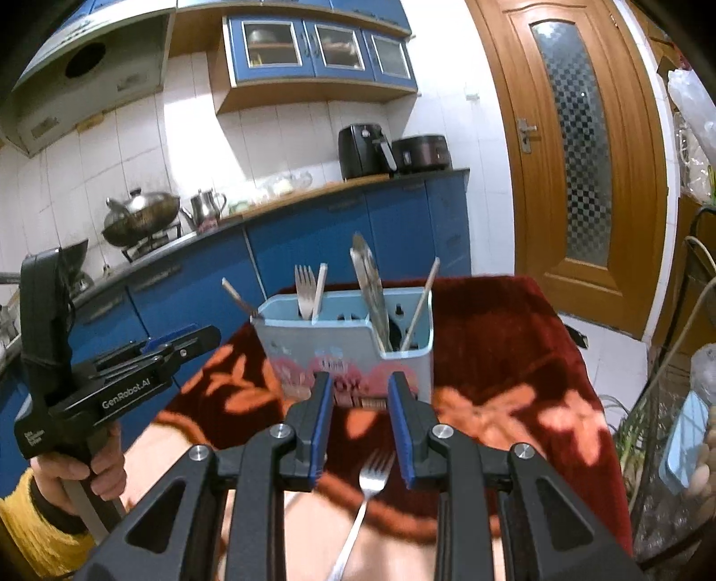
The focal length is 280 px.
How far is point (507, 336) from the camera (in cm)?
32.8
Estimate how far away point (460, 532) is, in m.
0.042
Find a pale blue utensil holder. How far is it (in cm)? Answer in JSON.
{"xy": [299, 347], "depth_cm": 27.1}
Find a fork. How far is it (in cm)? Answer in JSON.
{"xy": [376, 469], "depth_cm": 21.1}
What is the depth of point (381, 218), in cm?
103.0
